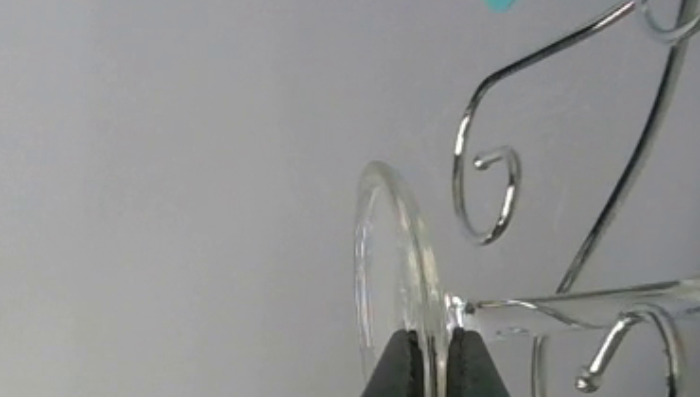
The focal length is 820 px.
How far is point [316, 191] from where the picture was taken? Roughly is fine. 653 mm
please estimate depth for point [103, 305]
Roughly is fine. 649 mm
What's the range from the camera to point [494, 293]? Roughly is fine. 682 mm
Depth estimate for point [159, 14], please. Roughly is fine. 622 mm
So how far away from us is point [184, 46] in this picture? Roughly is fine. 628 mm
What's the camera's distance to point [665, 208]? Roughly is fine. 689 mm
